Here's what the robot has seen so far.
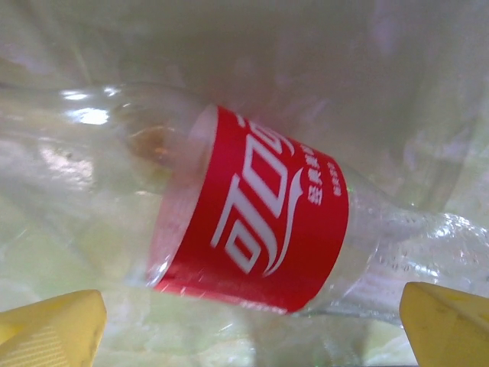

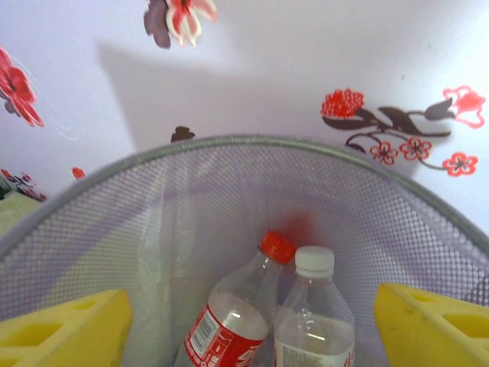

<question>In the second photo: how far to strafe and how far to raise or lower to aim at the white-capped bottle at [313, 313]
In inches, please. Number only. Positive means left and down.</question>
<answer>(-2.0, 4.8)</answer>
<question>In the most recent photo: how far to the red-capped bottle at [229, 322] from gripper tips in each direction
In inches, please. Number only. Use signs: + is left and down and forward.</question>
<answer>(0.6, 5.3, 4.2)</answer>
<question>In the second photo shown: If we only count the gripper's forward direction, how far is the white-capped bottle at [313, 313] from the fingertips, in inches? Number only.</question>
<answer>4.0</answer>
